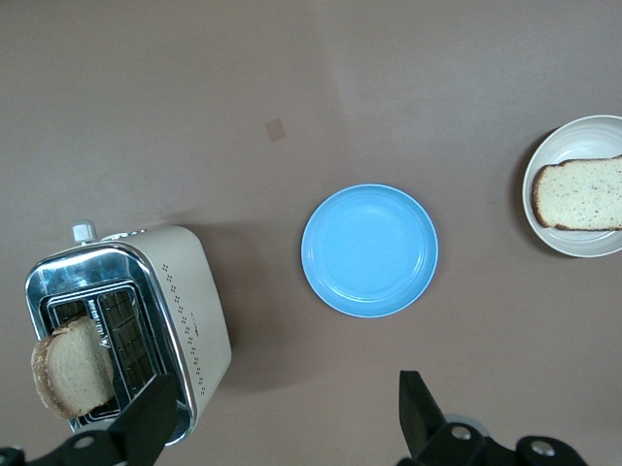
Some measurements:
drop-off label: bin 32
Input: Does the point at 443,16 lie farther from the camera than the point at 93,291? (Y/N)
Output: Y
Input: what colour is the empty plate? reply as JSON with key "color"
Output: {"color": "blue"}
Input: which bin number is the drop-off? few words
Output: bin 32
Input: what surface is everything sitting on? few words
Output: a plain greyish-brown surface
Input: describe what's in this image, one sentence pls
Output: A toaster with a slice of bread at its slots, an empty plate and another plate holding a slice of bread, with black gripper parts at the bottom edge.
